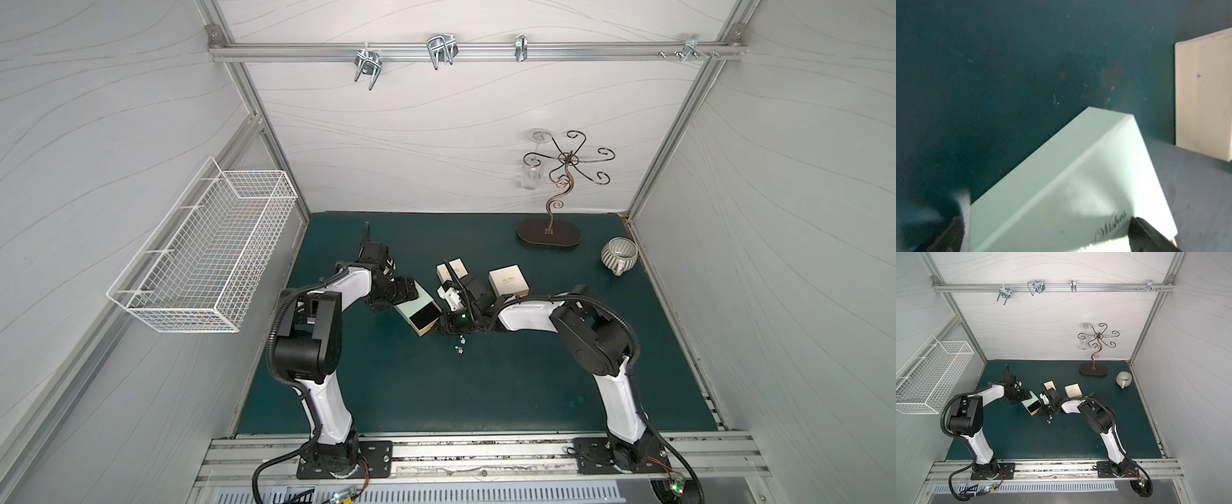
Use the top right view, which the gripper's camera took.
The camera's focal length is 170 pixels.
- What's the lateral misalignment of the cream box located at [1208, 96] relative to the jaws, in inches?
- 4.4 inches right
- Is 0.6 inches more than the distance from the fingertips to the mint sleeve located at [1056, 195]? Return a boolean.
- false
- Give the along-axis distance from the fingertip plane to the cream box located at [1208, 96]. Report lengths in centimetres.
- roughly 5.3 centimetres
